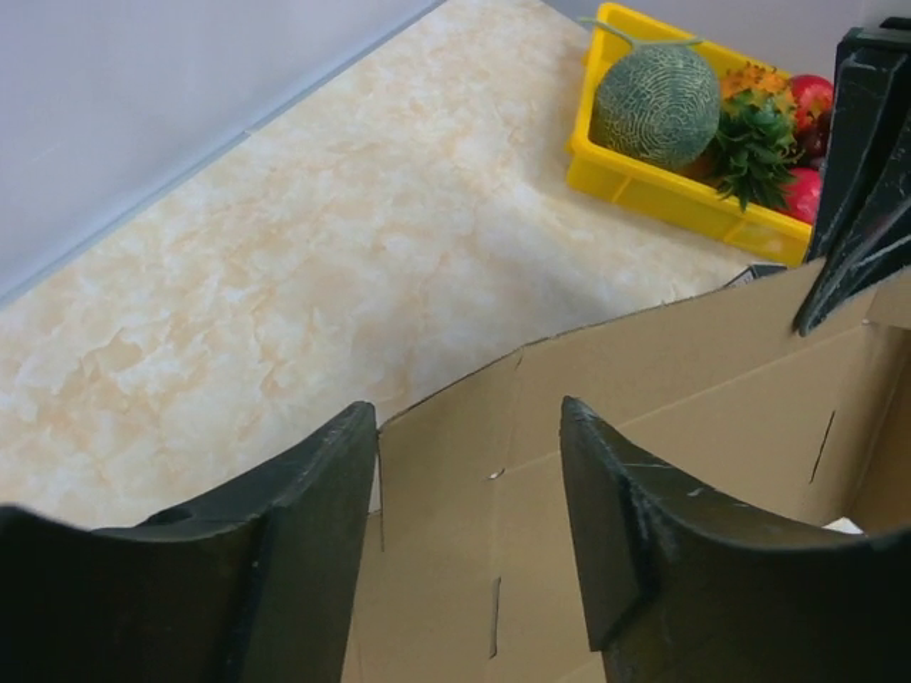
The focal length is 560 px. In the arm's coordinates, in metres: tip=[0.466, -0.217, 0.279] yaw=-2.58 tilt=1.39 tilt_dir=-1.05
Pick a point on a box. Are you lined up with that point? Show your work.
Box: pixel (641, 400)
Going straight down, the gripper lands at: (438, 466)
Gap right in the picture ≈ 0.090 m
Gap up in the picture ≈ 0.040 m
Picture right, in the arm's axes = (cos(yaw), sin(yaw)) = (cos(-2.58), sin(-2.58)) = (-0.846, -0.533)
Picture up, in the arm's axes = (-sin(yaw), cos(yaw)) = (0.533, -0.846)
Move = gap right * picture right + gap up * picture up = 0.090 * (-0.846, -0.533) + 0.040 * (0.533, -0.846) = (-0.055, -0.082) m
New position = tip + move = (0.466, -0.217) + (-0.055, -0.082) = (0.411, -0.299) m
Distance to move = sqrt((-0.055)^2 + (-0.082)^2) = 0.099 m
Lined up (within 0.02 m)? 0.099 >= 0.02, so no
